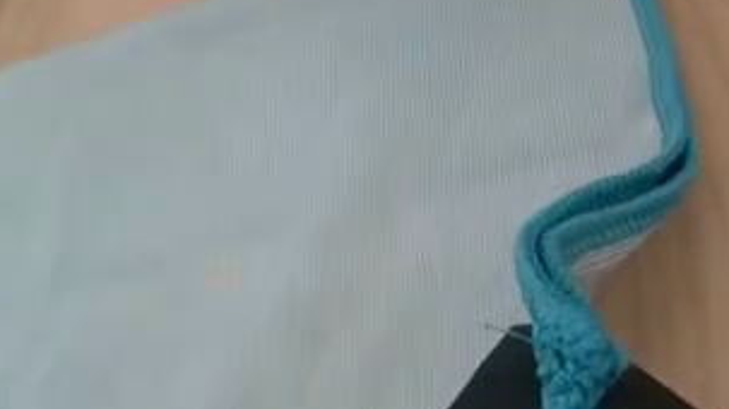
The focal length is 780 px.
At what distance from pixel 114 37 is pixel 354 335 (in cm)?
14.8

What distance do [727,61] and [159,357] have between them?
151 millimetres

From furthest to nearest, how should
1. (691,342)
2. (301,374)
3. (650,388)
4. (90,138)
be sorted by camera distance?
1. (90,138)
2. (301,374)
3. (691,342)
4. (650,388)

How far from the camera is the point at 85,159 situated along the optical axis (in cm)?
24.1

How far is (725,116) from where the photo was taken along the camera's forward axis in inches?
6.50

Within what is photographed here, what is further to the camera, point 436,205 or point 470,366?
point 436,205

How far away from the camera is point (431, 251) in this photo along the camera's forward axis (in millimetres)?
177

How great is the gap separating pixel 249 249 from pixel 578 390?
12.8 cm

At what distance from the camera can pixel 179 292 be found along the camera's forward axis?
200 millimetres

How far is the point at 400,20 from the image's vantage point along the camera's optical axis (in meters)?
0.221

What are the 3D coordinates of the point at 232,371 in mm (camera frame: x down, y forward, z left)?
(38, 181, 29)

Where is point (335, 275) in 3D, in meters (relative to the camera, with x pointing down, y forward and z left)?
(0.017, 0.184, 0.006)

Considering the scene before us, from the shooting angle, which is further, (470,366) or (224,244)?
(224,244)

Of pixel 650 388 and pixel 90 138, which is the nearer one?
pixel 650 388

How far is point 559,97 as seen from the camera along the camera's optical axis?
18.5 centimetres

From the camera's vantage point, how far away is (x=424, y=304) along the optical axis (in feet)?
0.558

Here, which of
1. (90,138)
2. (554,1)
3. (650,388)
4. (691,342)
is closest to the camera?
(650,388)

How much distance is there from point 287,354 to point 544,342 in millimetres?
94

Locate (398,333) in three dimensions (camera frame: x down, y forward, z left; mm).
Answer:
(28, 169, -8)

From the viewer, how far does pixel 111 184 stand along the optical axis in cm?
23.1

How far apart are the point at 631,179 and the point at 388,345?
0.063 m

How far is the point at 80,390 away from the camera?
196 mm

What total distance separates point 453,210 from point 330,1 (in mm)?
89
